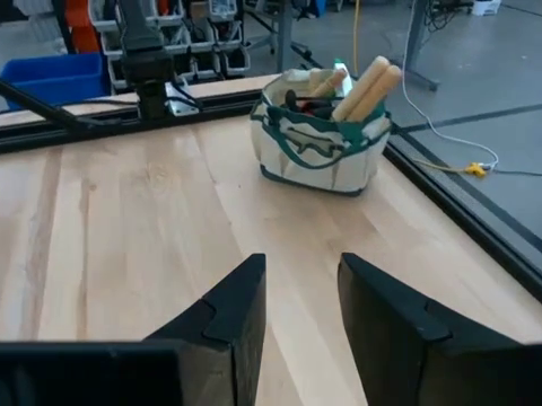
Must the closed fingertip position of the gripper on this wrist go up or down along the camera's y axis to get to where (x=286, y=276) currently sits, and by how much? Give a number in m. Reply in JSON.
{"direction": "down", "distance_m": 0.069}

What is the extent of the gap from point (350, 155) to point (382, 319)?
415mm

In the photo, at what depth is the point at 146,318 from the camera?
0.39 m

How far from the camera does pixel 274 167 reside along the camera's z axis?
548 mm

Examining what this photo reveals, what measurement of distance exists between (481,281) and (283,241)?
0.24m

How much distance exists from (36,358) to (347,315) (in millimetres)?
75

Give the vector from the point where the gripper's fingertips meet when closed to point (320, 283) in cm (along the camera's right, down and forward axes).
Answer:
(4.9, 7.6, 32.0)

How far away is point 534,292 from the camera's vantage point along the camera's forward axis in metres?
0.41

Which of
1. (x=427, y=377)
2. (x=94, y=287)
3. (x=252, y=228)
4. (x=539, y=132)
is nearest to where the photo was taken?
(x=427, y=377)

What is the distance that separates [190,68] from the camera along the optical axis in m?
2.24

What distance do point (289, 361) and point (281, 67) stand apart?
2.67 meters

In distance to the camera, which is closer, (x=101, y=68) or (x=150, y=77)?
(x=150, y=77)

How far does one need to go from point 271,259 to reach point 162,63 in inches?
16.11

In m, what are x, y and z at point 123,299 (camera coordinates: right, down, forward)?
(-0.167, 0.109, 0.407)

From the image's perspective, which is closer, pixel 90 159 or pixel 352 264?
pixel 352 264

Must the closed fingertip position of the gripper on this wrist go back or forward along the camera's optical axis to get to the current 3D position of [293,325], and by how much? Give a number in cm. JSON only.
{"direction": "forward", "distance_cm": 27.6}

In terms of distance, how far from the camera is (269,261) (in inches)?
17.86

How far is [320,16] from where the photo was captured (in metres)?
4.51

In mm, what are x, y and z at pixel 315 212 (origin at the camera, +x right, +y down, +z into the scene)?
(64, 14, 523)

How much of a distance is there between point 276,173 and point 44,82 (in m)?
2.07

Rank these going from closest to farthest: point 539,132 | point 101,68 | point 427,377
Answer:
point 427,377 → point 101,68 → point 539,132

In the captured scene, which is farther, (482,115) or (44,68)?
(482,115)

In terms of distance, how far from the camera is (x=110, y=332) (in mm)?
376

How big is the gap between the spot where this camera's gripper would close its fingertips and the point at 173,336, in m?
0.06

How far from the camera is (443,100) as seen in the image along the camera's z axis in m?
2.78

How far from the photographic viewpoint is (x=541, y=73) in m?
3.19

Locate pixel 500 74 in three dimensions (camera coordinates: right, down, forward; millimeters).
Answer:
(1997, -1115, 3171)
